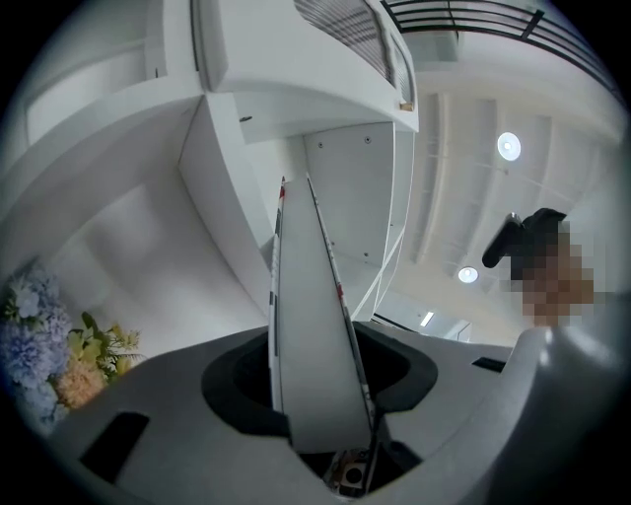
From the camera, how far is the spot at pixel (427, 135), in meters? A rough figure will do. Maybe 0.35 m.
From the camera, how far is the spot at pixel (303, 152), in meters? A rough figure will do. Maybe 0.29 m.
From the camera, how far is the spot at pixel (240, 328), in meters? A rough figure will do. Maybe 0.41 m.
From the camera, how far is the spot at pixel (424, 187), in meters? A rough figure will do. Maybe 0.47 m.
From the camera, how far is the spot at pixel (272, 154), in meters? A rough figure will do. Maybe 0.27 m.
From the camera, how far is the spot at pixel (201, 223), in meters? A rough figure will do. Maybe 0.24 m.
